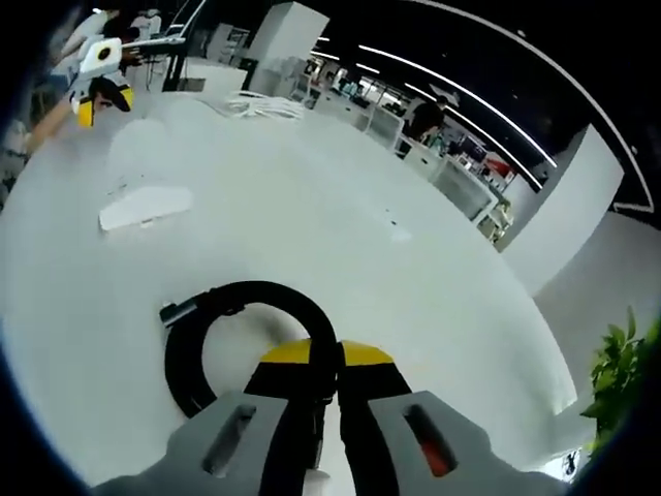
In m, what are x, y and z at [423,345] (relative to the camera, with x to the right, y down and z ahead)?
(0.101, 0.105, 0.199)

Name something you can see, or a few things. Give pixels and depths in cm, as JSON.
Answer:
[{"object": "power strip", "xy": [145, 204], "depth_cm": 14.5}, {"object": "black coil", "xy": [222, 311], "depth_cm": 11.6}]

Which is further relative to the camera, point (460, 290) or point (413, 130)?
point (413, 130)

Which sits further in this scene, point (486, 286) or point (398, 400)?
point (486, 286)

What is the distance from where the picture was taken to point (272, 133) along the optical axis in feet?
1.339

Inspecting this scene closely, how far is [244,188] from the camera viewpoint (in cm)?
24.8

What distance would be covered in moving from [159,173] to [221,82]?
6.748ft

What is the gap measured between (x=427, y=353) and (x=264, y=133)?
0.465 m

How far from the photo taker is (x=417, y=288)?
0.262 metres

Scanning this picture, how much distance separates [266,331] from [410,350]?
0.453 feet

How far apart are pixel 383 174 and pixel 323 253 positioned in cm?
40.3

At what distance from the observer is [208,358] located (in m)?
0.111

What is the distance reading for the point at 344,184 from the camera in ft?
1.235

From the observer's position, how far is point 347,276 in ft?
0.728

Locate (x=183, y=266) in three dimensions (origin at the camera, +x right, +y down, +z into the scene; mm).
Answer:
(-115, 15, 145)

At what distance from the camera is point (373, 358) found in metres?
0.087

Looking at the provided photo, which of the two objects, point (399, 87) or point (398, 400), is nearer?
point (398, 400)

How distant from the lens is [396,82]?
381.8 centimetres
